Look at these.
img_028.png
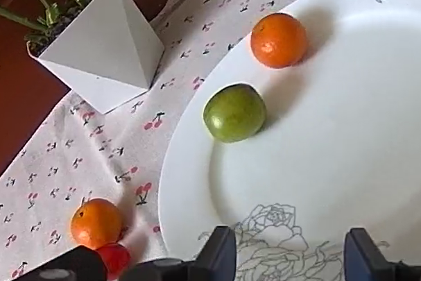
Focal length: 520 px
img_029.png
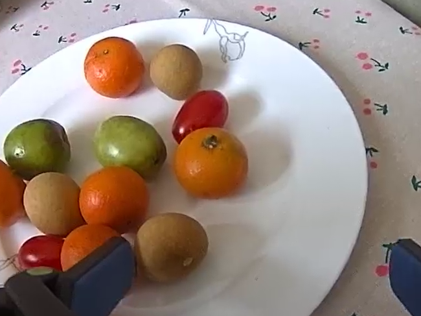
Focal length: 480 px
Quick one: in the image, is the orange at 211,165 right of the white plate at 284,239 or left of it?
Left

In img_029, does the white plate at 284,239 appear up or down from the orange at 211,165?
Down

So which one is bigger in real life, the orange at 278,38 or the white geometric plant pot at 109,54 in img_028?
The white geometric plant pot

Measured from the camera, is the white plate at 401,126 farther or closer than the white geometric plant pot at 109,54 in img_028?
Closer

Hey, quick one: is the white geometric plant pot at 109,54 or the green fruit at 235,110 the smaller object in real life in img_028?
The green fruit

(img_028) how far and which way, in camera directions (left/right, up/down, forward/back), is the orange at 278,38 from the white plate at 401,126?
0.056 m left; 0.047 m up; 0.055 m forward

